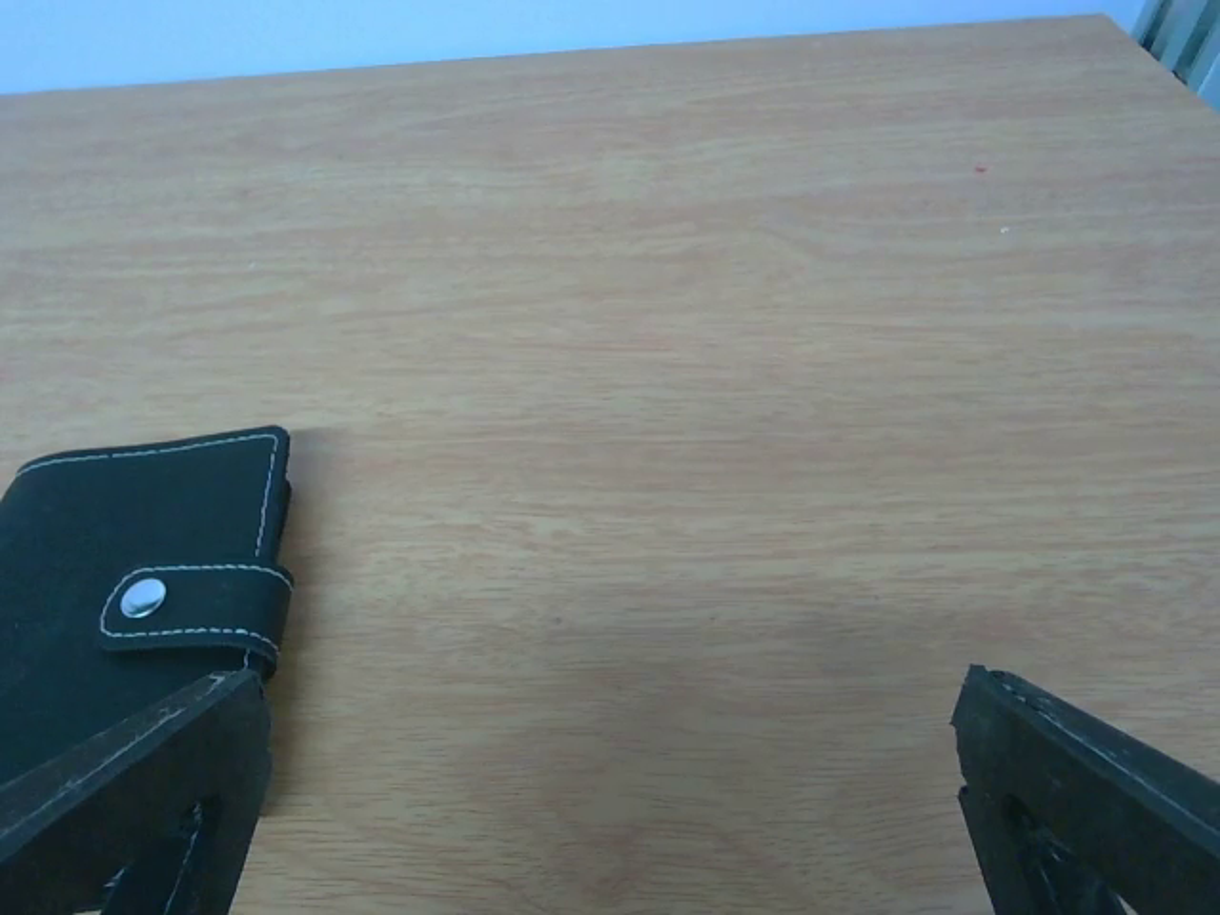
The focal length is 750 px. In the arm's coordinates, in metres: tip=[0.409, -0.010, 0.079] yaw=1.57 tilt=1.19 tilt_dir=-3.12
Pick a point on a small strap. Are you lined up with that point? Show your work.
Small strap: at (231, 605)
Spot straight below the gripper: (627, 857)
Gap right in the image ~ -0.086 m
Gap up in the image ~ 0.045 m
Image right, in the arm's axes = (cos(yaw), sin(yaw)) = (cos(1.57), sin(1.57)) = (0.001, 1.000)
Image up, in the arm's axes = (-sin(yaw), cos(yaw)) = (-1.000, 0.001)
Move = gap right * image right + gap up * image up = -0.086 * (0.001, 1.000) + 0.045 * (-1.000, 0.001) = (-0.045, -0.086) m
Goal = tip + move = (0.409, -0.010) + (-0.045, -0.086) = (0.364, -0.096) m
Distance to move = sqrt((-0.045)**2 + (-0.086)**2) = 0.097 m
Lined up (within 0.02 m)? 0.097 >= 0.02, so no
